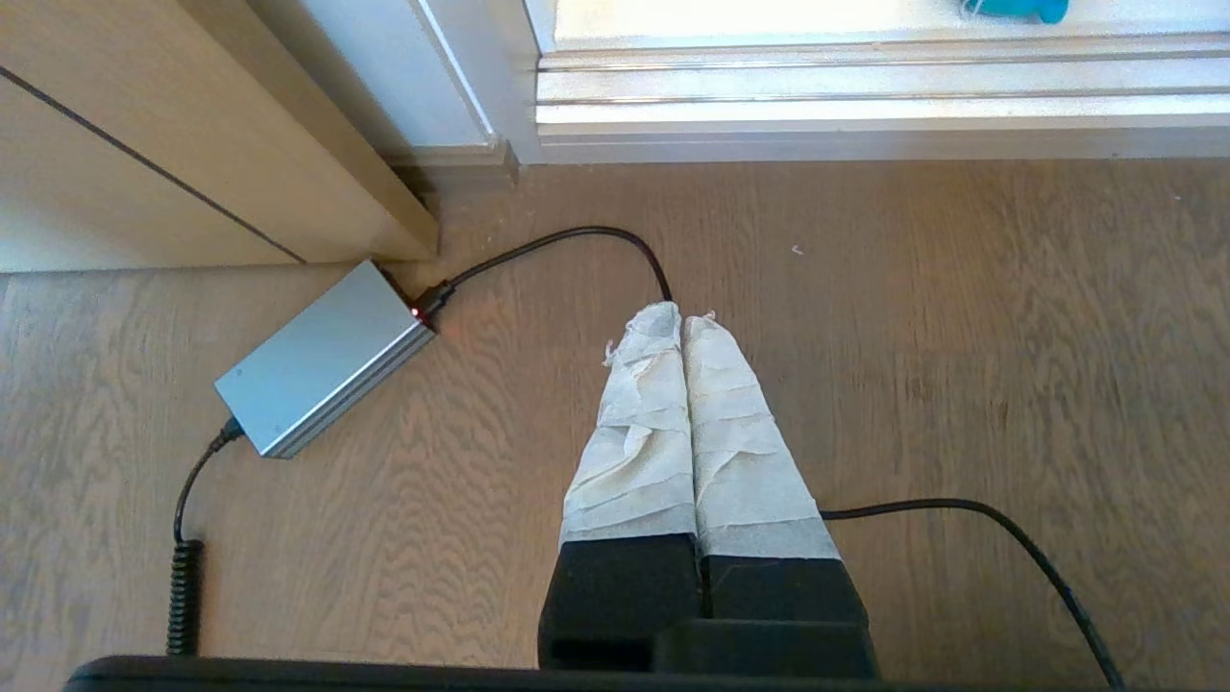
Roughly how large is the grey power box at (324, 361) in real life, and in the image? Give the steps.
Physical span ~ 21.7 cm
Edge pixels: (243, 427), (403, 298)
Span in pixels = sqrt((403 - 243)**2 + (427 - 298)**2) = 206 px
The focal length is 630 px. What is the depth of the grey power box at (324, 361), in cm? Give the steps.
Depth = focal length * physical span / span in pixels = 630 * 21.7 / 206 = 66.4 cm
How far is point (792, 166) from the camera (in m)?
0.741
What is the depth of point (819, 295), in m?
0.703
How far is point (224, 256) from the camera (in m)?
0.721
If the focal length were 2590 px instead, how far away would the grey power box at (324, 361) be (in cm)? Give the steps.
Depth = focal length * physical span / span in pixels = 2590 * 21.7 / 206 = 272.8 cm
